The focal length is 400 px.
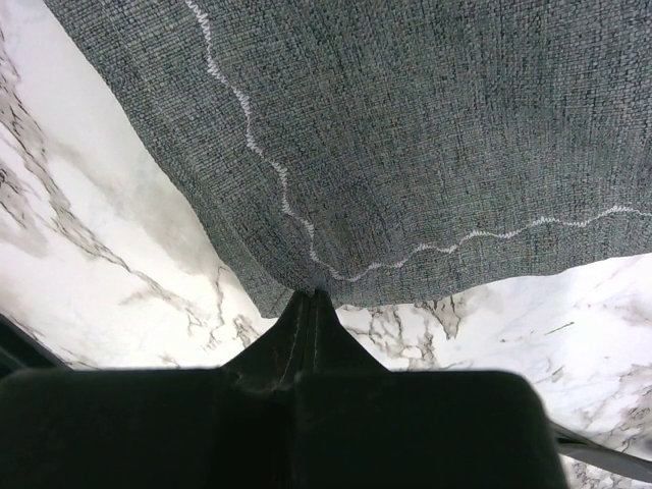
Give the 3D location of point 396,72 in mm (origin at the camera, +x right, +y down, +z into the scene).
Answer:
(19, -48, 110)

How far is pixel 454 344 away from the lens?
192 millimetres

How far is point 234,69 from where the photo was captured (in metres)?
0.11

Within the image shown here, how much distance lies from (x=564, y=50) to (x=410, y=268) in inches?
3.21

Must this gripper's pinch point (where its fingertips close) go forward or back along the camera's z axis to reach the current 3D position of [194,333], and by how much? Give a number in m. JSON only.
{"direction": "forward", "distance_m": 0.046}

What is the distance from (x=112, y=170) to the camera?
13.6cm

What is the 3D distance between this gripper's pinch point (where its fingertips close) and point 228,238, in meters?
0.04

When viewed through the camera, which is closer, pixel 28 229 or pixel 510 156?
pixel 510 156

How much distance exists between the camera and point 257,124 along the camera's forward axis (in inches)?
4.68

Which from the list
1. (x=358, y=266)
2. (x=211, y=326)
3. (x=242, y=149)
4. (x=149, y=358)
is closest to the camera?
(x=242, y=149)

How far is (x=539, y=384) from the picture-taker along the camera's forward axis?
21.3cm

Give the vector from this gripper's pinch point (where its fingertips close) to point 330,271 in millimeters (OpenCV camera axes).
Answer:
(7, -10, 1)

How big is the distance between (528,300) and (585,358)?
0.191 ft

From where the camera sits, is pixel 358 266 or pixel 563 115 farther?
pixel 358 266

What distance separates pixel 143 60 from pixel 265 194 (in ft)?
0.17

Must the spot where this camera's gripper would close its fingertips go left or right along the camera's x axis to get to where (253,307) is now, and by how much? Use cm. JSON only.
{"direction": "left", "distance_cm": 2.8}

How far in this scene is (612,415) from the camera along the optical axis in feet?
0.76

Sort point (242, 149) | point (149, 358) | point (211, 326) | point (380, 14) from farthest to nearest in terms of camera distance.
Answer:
point (149, 358), point (211, 326), point (242, 149), point (380, 14)

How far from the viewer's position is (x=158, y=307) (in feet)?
0.60

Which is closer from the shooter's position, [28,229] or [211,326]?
[28,229]

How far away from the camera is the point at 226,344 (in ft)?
0.66

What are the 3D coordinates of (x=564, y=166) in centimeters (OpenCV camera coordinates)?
(7.4, -2.5, 12.4)

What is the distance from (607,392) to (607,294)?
8.5cm

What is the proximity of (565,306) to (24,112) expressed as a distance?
8.41 inches

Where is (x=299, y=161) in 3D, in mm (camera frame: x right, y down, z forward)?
(-9, -27, 126)

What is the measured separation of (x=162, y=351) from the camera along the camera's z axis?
20.7 centimetres

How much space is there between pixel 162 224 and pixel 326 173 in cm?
6.8
